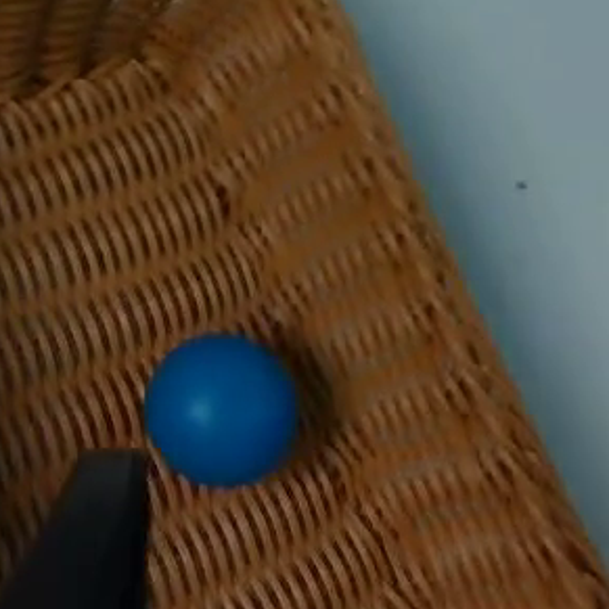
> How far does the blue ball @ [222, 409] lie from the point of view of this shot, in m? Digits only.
0.363
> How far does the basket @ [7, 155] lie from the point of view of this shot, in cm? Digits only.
40.3
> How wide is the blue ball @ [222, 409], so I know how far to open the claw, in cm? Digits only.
4.4
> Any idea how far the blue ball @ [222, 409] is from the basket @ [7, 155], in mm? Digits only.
106
